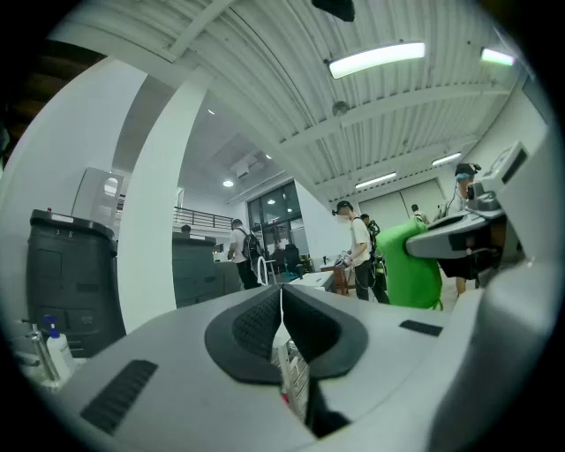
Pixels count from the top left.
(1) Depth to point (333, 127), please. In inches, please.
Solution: Approximately 63.3 in.
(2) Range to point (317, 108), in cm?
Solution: 143.1 cm.
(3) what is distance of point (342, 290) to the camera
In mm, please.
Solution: Maybe 2298 mm.
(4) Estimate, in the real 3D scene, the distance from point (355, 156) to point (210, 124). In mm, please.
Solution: I'd say 4207 mm.
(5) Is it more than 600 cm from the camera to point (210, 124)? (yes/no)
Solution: No.
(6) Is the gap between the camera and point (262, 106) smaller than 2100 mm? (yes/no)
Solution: Yes.
